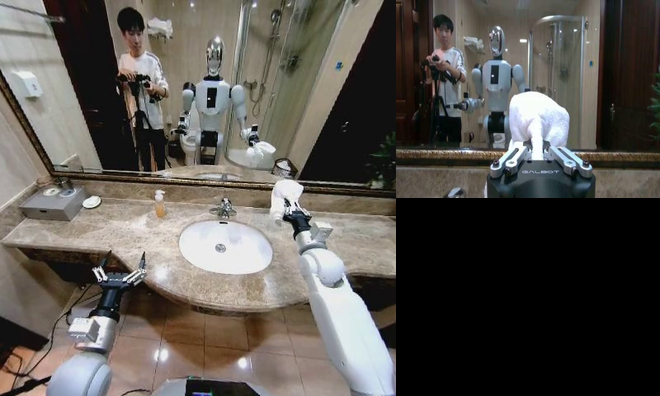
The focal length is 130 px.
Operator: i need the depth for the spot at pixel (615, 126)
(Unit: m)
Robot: 1.48m
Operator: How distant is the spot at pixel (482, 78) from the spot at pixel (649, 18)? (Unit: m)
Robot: 1.44m
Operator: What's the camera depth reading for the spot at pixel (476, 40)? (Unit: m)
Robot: 1.99m
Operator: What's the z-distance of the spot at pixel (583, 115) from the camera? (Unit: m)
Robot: 2.04m
